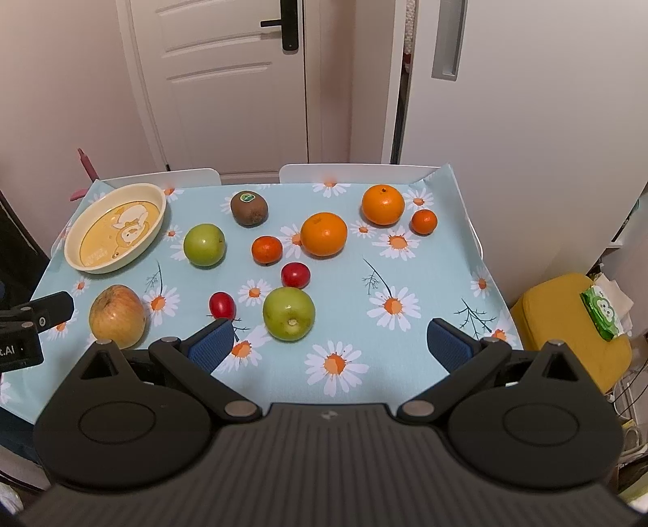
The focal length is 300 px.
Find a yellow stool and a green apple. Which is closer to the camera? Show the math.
Yellow stool: pixel (550, 310), depth ≈ 67.8 cm
Green apple: pixel (288, 310), depth ≈ 28.4 cm
Depths: 28.4 < 67.8
Closer: green apple
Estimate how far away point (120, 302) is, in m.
0.265
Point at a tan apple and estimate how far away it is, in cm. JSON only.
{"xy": [118, 315], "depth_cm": 25.7}
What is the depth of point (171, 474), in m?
0.035
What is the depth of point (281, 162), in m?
1.444
